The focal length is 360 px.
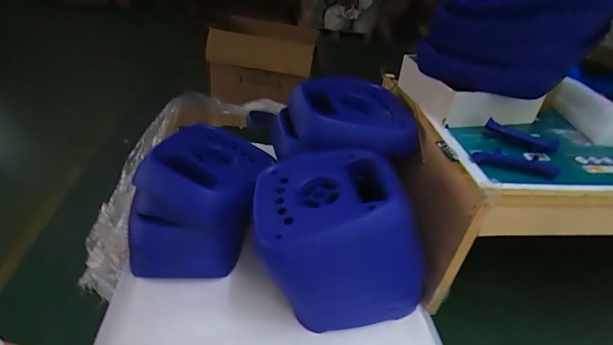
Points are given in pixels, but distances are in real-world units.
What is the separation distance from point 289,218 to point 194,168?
0.155 m

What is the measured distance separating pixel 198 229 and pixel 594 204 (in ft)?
1.483

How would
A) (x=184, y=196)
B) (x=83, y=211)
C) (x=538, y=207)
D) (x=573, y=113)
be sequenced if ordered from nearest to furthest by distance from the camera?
(x=538, y=207)
(x=184, y=196)
(x=573, y=113)
(x=83, y=211)

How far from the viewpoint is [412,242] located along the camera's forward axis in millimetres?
390

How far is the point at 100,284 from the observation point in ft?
3.765

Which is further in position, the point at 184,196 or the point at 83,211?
the point at 83,211

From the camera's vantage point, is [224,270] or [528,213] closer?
[528,213]

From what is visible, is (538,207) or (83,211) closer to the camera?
(538,207)

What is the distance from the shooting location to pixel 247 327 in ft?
1.408

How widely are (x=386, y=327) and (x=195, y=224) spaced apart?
270 mm

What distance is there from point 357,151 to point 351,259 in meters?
0.140

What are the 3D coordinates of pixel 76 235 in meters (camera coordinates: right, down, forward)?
(-1.318, 0.360, 2.068)

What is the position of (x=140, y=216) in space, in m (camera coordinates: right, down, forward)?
(-0.207, 0.055, 0.449)

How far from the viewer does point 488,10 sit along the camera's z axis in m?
0.415

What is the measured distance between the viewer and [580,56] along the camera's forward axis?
0.423 meters

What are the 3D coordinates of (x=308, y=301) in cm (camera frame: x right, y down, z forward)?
(0.3, 15.0, 42.0)

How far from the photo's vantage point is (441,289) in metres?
0.450

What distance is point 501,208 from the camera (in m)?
0.377

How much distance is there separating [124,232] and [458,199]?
41.68 inches

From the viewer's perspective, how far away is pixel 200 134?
1.776ft

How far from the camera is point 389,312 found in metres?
0.449

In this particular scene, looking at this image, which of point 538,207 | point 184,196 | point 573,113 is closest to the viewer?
point 538,207

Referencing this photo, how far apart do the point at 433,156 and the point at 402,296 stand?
0.193 m
